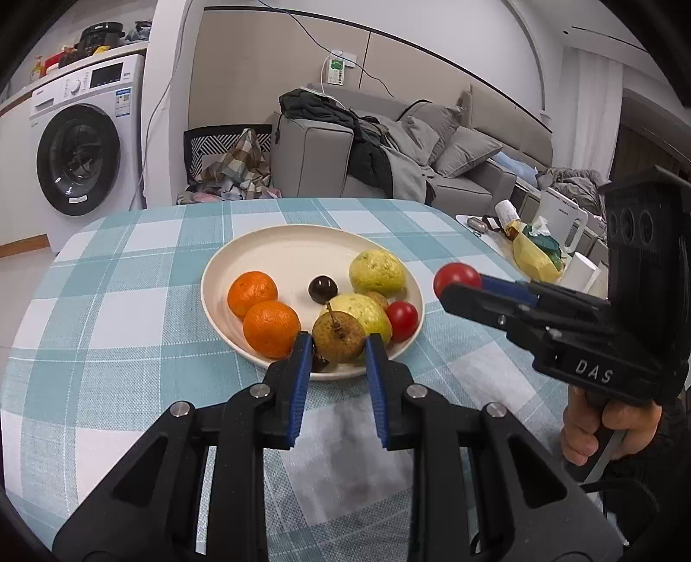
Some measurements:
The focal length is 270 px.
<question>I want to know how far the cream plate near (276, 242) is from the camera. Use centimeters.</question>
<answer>36.2 centimeters</answer>
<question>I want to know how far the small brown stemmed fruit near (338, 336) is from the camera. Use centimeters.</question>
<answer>14.1 centimeters</answer>
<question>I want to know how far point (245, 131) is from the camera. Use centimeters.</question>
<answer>162.8 centimeters</answer>
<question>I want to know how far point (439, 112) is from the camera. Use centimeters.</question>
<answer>144.5 centimeters</answer>
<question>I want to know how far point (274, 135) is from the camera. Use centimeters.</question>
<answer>156.5 centimeters</answer>
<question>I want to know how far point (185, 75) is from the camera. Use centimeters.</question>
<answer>105.2 centimeters</answer>
